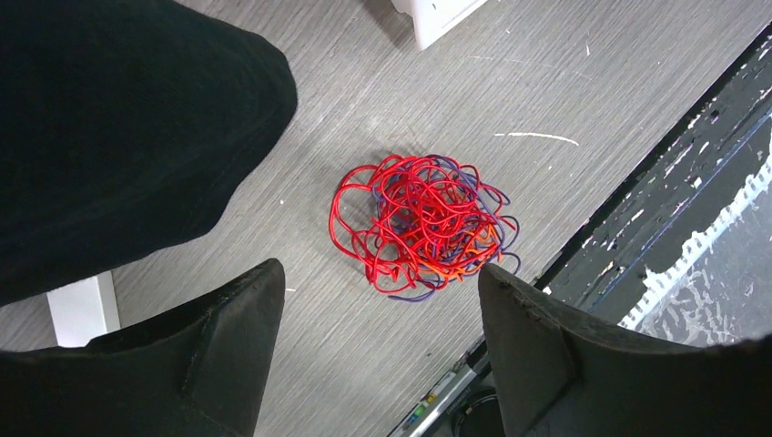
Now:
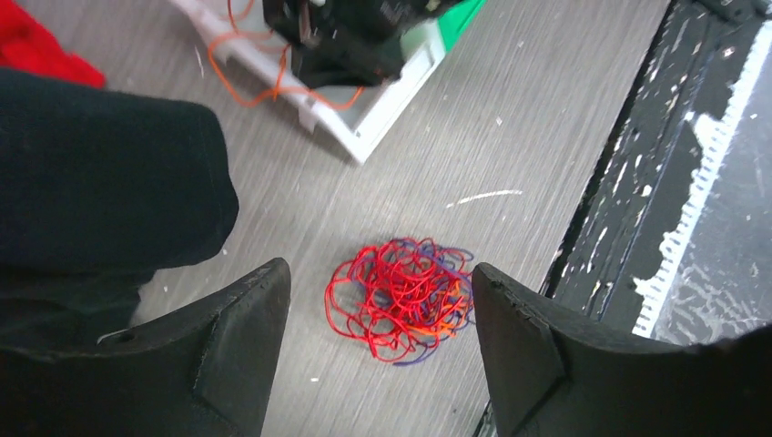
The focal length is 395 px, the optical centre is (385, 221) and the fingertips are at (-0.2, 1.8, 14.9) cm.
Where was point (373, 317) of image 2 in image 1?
[382, 238]
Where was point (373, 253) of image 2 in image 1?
[404, 165]
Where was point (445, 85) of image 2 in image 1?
out of view
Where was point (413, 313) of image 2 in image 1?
[431, 247]
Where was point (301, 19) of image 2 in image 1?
out of view
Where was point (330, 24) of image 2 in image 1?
out of view
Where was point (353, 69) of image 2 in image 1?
out of view
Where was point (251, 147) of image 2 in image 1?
out of view
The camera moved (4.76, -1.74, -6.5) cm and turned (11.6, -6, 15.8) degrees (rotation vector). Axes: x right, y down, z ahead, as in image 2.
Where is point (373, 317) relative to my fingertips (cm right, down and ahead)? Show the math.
Same point in image 1: (382, 238)
Lens distortion: small
With the camera's turn undone = (382, 238) rotated by (-11.6, 6, -15.8) degrees = (440, 314)
Shift in x = 440 − 373 = 67 px
Pixels from centre = 440 − 385 = 55 px
Depth = (focal length × move right − pixels from centre × move ahead) ÷ shift = (395 × 4.76 − 55 × (-6.5)) ÷ 67 = (1880.2 − (-357.5)) ÷ 67 = 2237.7 ÷ 67 = 33.4 cm
Right of the camera = (x − centre x) × depth ÷ focal length = (373 − 385) × 33.4 ÷ 395 = -1.0 cm
Down from the camera = (y − centre y) × depth ÷ focal length = (317 − 221) × 33.4 ÷ 395 = 8.1 cm
Offset = (right, down, depth) − fingertips = (-1.0, 8.1, 33.4) − (-0.2, 1.8, 14.9) = (-0.8, 6.3, 18.5) cm
Would the fingertips close on that exact spot? no
